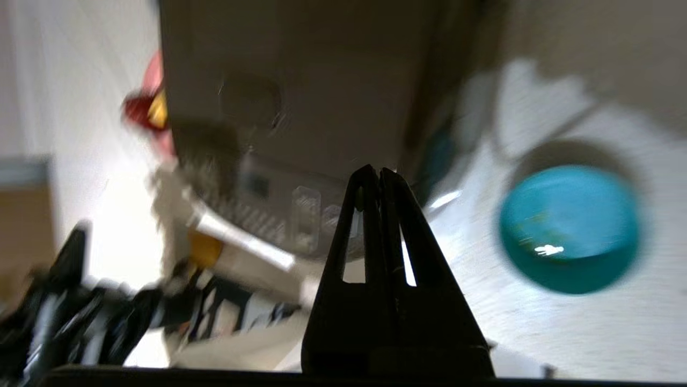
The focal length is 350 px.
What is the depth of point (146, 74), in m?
0.656
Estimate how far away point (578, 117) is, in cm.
31.0
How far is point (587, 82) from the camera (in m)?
0.302
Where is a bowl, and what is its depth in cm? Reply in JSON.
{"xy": [570, 228], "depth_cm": 32.1}
